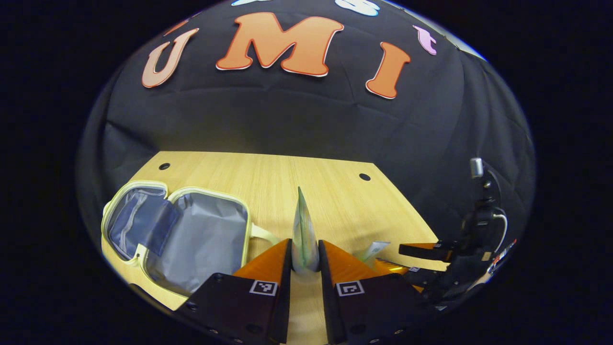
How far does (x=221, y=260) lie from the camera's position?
0.761ft

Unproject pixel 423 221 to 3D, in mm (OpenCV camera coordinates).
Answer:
(442, 196, 429)

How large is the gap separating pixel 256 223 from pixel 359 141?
1.847 feet

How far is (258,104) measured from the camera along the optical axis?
484mm

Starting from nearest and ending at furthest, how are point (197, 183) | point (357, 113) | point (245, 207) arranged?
point (245, 207) → point (197, 183) → point (357, 113)

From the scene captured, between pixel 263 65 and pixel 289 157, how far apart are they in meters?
0.438

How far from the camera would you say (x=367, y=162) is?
74.7 cm

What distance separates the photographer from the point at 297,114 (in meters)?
0.535

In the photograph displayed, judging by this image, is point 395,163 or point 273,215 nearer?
point 273,215

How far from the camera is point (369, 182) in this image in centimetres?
59.8

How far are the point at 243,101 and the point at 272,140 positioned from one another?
0.707 feet

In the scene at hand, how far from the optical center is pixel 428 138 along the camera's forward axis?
0.657 metres

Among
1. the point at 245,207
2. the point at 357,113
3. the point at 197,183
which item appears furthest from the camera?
the point at 357,113

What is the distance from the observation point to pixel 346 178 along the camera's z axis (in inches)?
23.28

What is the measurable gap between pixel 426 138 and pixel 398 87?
1.296 feet

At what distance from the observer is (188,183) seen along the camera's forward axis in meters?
0.402

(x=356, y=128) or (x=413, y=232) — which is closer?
(x=413, y=232)

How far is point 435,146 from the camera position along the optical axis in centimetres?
69.1

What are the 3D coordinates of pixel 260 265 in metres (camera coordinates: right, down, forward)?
(-0.033, 0.074, 0.090)

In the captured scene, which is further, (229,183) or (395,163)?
(395,163)

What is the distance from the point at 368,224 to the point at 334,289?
38.5 centimetres

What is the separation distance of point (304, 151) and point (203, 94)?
511 millimetres

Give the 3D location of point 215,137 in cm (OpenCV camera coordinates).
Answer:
(-37.2, -17.9, 53.8)
